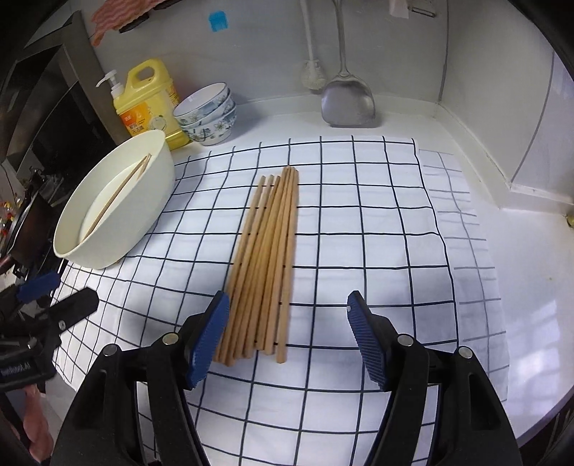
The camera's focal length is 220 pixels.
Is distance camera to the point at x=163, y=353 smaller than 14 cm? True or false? True
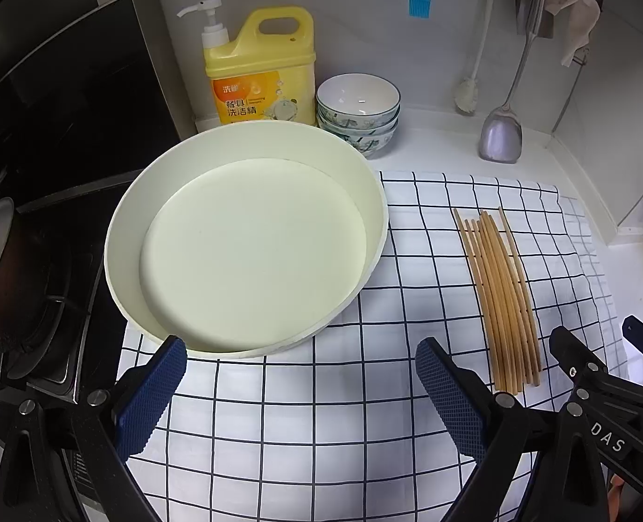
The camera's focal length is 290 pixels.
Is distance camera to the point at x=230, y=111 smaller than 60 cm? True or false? True
